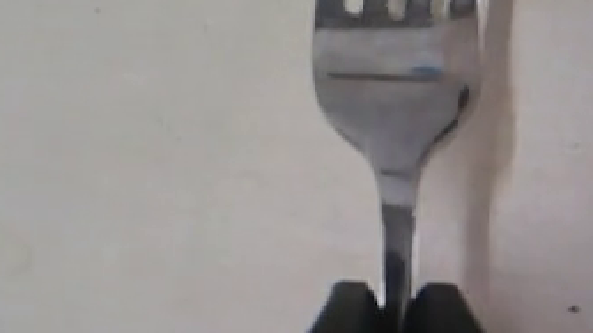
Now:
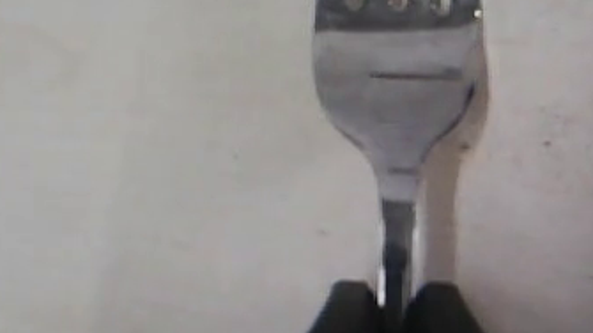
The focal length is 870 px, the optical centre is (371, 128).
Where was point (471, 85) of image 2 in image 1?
moved
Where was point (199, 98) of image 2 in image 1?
[140, 322]
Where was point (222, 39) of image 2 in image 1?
[161, 269]
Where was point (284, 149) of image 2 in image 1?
out of view
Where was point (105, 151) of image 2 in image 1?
out of view
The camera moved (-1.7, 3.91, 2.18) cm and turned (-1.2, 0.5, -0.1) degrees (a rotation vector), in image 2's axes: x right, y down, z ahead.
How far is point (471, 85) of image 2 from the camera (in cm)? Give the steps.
In image 1: it moved, so can't triangulate
Depth by eye ~ 12.9 cm
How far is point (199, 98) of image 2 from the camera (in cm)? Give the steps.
In image 1: (140, 322)
Lens distortion: small
With the camera's turn undone = (140, 322) rotated by (1.2, -0.5, 0.1) degrees = (133, 303)
Disparity in y = 303 - 98 = 205 px
Pixels from centre = 303 - 128 = 175 px
Depth = (focal length * move down - pixels from centre * move ahead) / disparity = (870 * 3.91 - 175 * 2.18) / 205 = (3401.7 - 381.5) / 205 = 3020.2 / 205 = 14.7 cm
